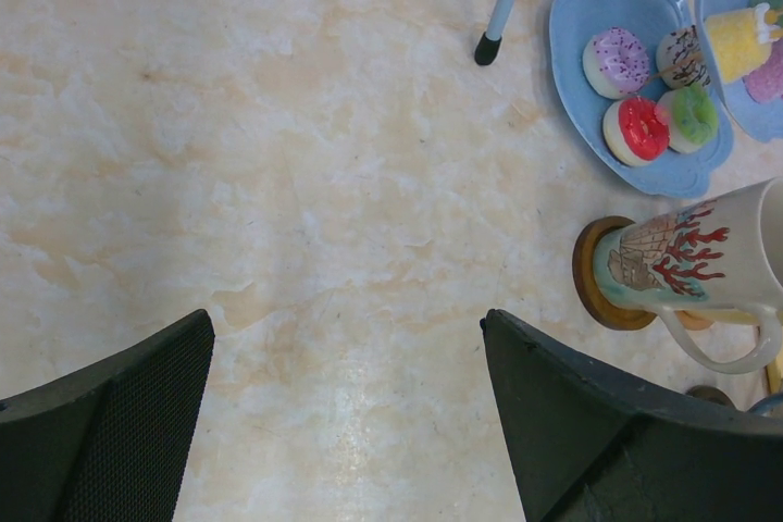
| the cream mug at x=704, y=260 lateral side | Right |
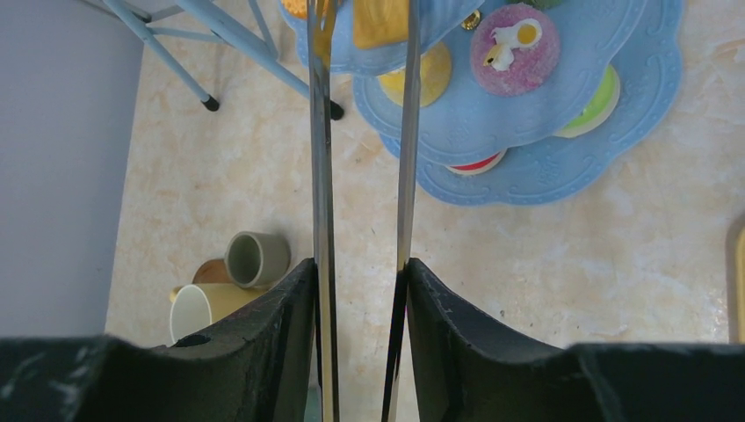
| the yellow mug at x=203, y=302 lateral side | Left |
